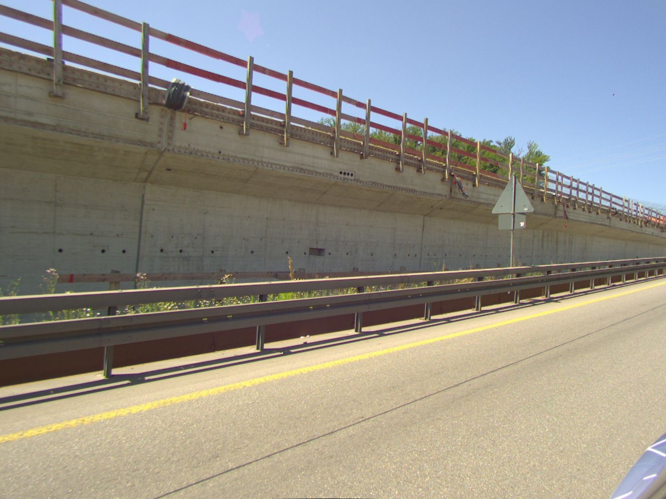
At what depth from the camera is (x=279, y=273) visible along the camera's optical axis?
945cm

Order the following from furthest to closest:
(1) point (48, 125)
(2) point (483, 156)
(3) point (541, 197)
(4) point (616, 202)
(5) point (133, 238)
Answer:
1. (4) point (616, 202)
2. (3) point (541, 197)
3. (2) point (483, 156)
4. (5) point (133, 238)
5. (1) point (48, 125)

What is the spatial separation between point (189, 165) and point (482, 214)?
41.7 ft

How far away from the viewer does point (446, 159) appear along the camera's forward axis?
1428 centimetres

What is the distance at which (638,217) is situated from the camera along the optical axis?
33223 mm

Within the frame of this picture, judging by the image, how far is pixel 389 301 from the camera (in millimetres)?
7233

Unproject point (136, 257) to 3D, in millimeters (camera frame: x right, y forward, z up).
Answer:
(-4278, 8958, -166)

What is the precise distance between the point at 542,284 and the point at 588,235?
2026cm

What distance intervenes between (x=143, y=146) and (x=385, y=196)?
24.3 feet

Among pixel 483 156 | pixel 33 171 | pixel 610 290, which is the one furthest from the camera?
pixel 483 156

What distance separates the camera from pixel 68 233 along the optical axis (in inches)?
319

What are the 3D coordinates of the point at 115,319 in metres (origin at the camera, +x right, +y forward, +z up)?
(-3.85, 7.28, -1.19)

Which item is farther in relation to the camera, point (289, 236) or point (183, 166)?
point (289, 236)

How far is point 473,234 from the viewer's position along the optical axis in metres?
17.9

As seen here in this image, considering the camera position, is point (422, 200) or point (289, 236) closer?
point (289, 236)

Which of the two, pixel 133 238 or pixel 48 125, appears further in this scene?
pixel 133 238

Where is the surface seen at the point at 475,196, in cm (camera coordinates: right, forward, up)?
(549, 1596, 197)

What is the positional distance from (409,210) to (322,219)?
12.9ft

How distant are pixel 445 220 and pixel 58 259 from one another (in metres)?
13.0

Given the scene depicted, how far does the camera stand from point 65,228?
8.06 meters

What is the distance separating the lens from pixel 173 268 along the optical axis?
9495mm

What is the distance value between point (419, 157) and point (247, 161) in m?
6.35

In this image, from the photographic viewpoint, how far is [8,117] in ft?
21.7
